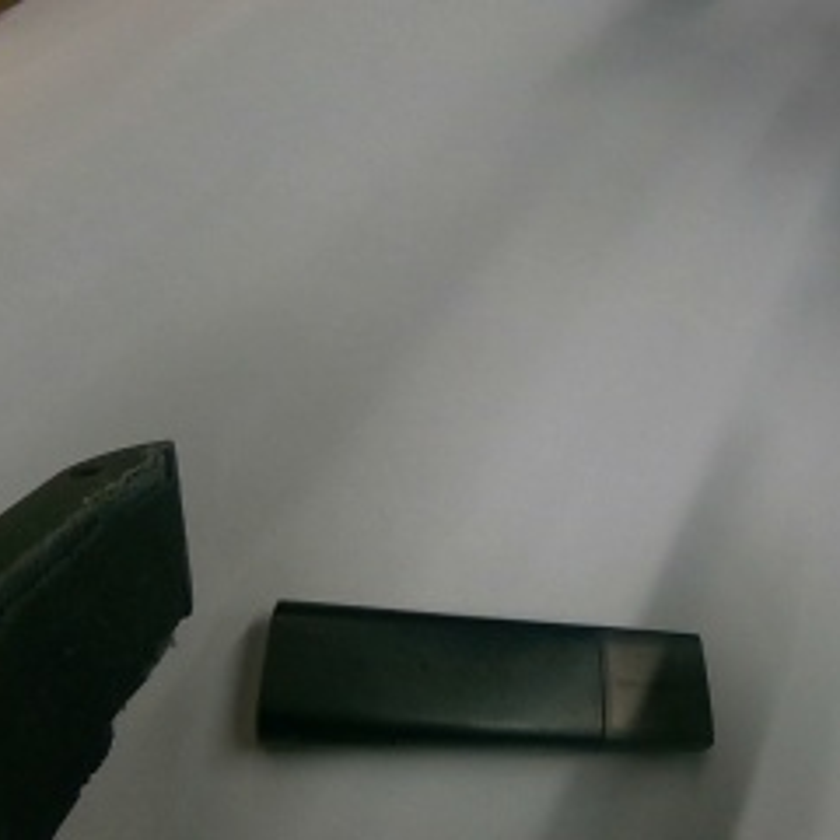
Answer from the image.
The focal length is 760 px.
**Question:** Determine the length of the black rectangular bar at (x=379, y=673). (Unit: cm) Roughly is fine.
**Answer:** 6 cm

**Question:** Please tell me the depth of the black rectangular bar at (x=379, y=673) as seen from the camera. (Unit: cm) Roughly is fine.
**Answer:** 10 cm

